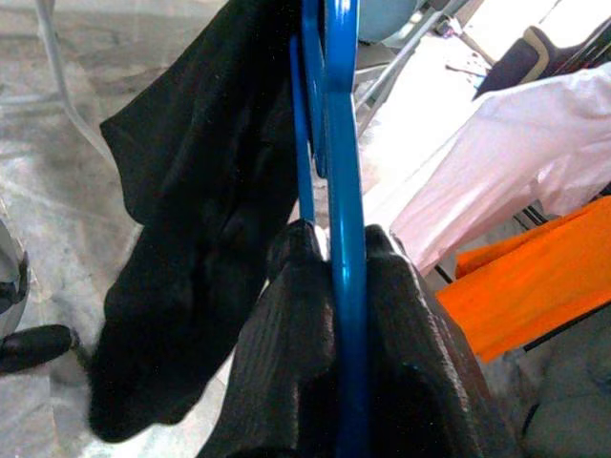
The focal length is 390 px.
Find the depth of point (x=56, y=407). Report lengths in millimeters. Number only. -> 656
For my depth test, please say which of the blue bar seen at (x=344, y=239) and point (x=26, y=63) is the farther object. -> point (x=26, y=63)
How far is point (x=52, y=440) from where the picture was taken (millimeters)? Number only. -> 633
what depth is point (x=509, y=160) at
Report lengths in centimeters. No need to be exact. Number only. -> 63
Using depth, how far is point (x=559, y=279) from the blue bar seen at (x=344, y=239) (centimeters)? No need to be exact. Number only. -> 70
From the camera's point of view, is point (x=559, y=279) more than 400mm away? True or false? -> True.
